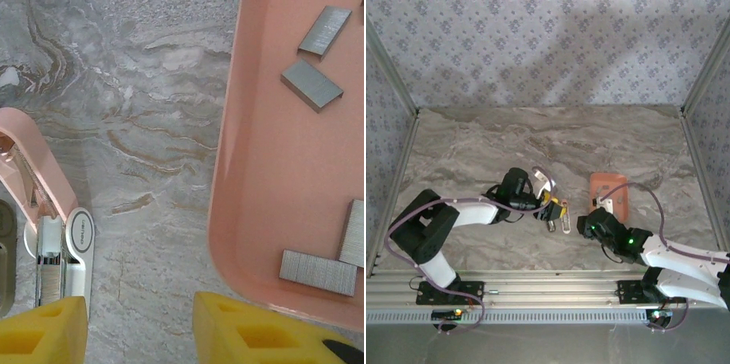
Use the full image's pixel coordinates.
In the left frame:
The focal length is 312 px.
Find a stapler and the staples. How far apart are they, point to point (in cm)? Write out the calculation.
Stapler: at (24, 167), depth ≈ 14.2 cm
Staples: at (319, 271), depth ≈ 12.3 cm
Difference in the image plane ≈ 13.1 cm
Depth difference = 14.2 - 12.3 = 1.9 cm
Total distance = √(difference in the image plane² + depth difference²) = √(13.1² + 1.9²) = 13.2 cm
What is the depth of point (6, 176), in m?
0.140
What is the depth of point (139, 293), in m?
0.152
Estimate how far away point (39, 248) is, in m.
0.156
